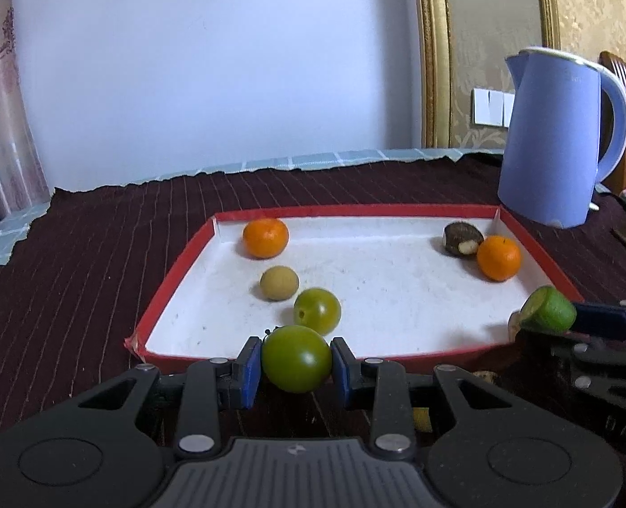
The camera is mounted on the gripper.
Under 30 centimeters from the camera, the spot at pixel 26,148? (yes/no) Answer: no
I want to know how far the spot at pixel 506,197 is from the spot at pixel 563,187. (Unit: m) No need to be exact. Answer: 0.09 meters
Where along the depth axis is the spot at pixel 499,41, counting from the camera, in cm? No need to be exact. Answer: 60 centimeters
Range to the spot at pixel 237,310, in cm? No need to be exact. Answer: 26 centimeters
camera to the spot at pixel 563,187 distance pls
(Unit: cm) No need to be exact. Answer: 34 centimeters
